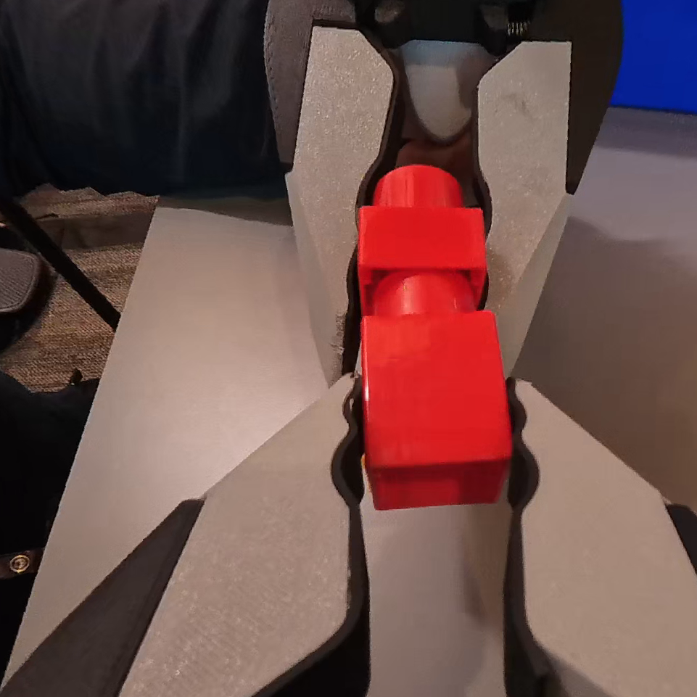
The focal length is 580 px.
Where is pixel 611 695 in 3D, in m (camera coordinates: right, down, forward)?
(0.029, 0.039, 0.056)

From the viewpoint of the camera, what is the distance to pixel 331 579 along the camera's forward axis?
7.7 centimetres

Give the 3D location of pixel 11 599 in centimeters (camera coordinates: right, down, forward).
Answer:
(-18.9, 15.0, 35.2)

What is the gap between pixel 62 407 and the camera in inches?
20.41

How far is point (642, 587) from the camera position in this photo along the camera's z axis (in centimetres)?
6.9

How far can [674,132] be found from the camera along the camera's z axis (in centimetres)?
31.6

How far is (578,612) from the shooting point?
0.067 metres

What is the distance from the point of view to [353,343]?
17.0 cm

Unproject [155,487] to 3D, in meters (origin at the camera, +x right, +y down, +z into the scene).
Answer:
(-0.081, 0.065, 0.265)

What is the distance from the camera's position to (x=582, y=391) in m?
0.239

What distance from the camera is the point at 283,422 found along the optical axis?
0.881 ft

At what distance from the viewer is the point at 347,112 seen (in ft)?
0.579
